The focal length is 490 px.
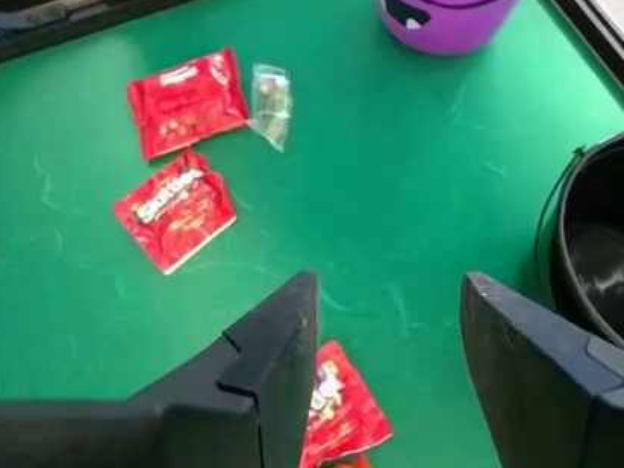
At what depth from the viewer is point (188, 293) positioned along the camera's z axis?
37.0cm

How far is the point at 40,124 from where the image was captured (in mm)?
428

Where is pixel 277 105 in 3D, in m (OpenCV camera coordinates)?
(-0.027, -0.106, 0.408)

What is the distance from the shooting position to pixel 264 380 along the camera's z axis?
0.210 ft

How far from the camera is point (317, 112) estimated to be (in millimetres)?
418

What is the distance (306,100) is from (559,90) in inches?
8.81

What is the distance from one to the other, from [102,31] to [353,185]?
27.5cm

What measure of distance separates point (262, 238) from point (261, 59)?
0.168 meters

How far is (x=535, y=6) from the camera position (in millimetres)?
448

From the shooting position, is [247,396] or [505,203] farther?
[505,203]

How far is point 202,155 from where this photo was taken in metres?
0.406

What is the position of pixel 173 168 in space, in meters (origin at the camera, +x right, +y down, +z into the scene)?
(-0.109, -0.052, 0.403)

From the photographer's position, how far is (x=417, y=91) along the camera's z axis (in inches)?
16.56

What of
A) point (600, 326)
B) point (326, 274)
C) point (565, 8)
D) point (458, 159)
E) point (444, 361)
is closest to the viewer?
point (600, 326)

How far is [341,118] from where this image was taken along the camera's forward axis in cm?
41.5

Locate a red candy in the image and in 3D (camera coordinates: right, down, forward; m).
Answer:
(333,417), at (0.015, 0.118, 0.321)

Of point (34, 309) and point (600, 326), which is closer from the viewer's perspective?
point (600, 326)
